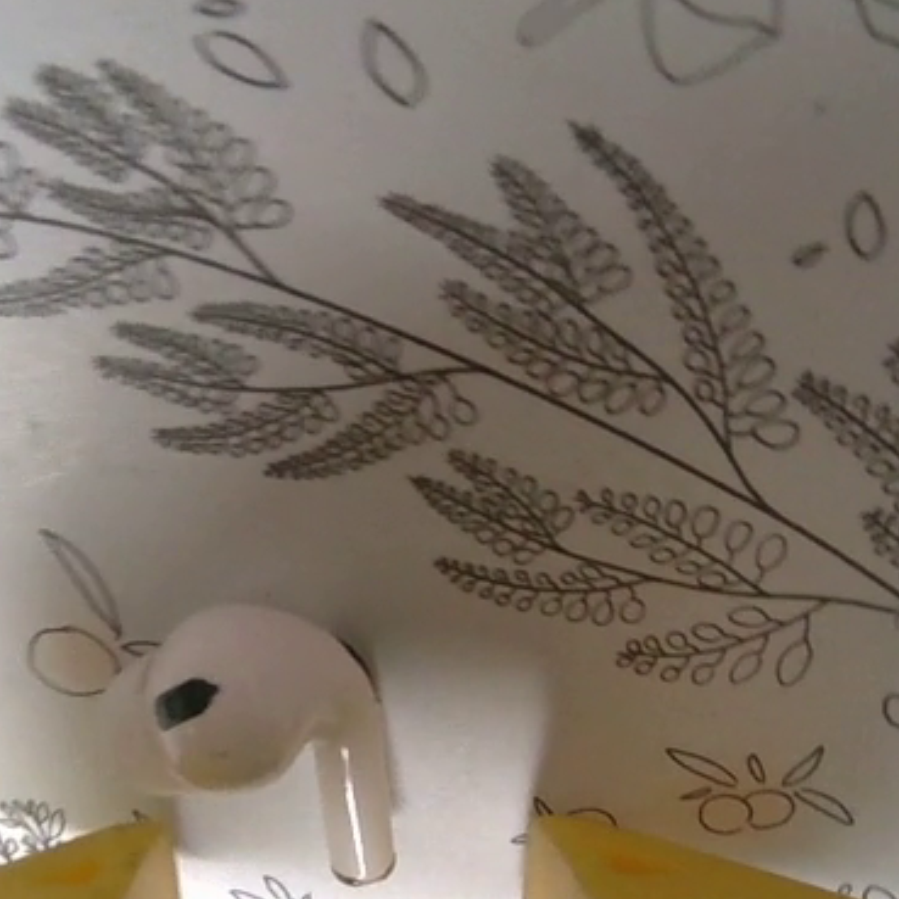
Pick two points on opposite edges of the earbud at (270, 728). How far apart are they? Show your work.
True size ~ 1.5 cm
Edges: (244, 787), (316, 627)
Size in the image = sqrt((316 - 244)**2 + (787 - 627)**2) = 175 px
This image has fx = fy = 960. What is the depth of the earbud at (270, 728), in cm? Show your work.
Distance = focal length * true size / size in the image = 960 * 1.5 / 175 = 8.2 cm
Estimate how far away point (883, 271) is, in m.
0.067
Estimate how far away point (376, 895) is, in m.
0.099
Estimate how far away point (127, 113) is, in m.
0.066
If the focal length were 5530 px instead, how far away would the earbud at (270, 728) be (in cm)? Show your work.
Distance = focal length * true size / size in the image = 5530 * 1.5 / 175 = 47.4 cm
